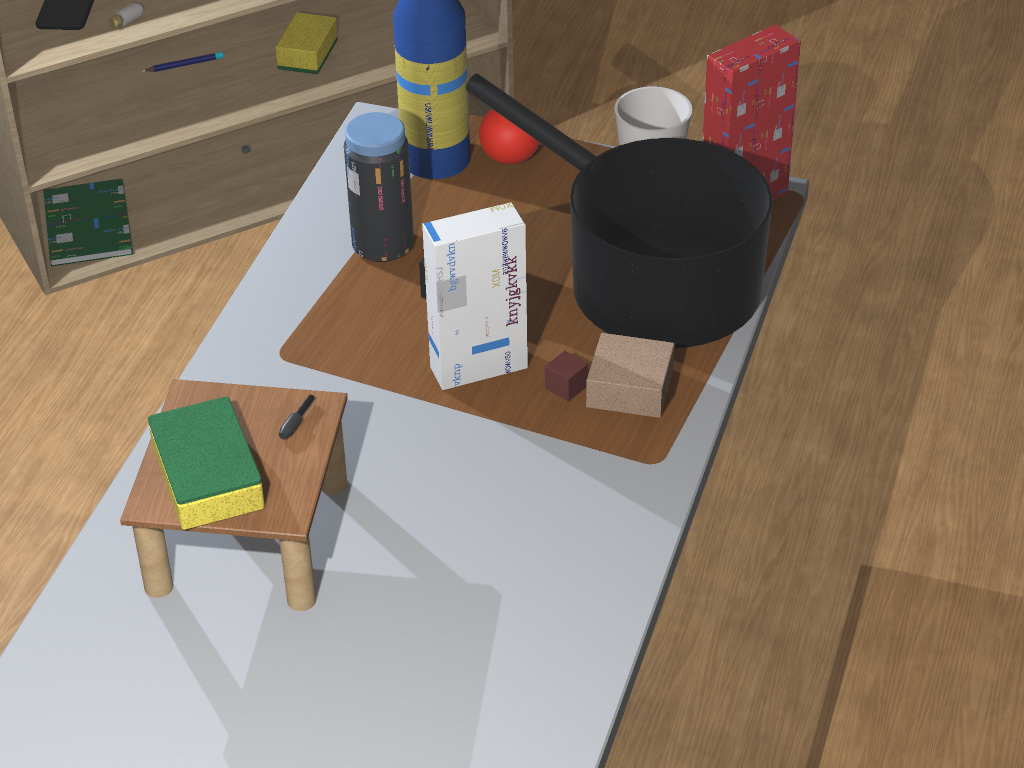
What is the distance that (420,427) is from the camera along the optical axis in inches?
81.72

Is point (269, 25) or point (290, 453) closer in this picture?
point (290, 453)

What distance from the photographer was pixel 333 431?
6.312ft

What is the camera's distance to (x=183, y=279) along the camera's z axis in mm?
3230

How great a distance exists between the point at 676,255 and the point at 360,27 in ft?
4.138

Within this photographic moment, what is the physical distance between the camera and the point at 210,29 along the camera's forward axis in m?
3.376

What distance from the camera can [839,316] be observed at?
10.308ft

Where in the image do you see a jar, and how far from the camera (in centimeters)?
(379,187), 219.1 centimeters

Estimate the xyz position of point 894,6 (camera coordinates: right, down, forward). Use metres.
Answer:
(0.663, -0.654, 3.752)

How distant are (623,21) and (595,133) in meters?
0.333

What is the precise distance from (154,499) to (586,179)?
59.3 centimetres

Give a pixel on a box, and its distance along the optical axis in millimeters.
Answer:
(476, 295), 2049 millimeters

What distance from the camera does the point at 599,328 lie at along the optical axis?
2.179 meters

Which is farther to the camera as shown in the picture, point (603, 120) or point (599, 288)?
point (603, 120)

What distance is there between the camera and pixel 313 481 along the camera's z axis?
1877 millimetres

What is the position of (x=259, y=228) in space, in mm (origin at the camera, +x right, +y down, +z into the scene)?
(-387, -238, 3318)

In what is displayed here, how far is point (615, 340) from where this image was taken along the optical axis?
2.109 meters

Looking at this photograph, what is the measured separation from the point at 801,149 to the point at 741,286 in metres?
1.362

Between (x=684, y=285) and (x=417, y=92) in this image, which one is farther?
(x=417, y=92)
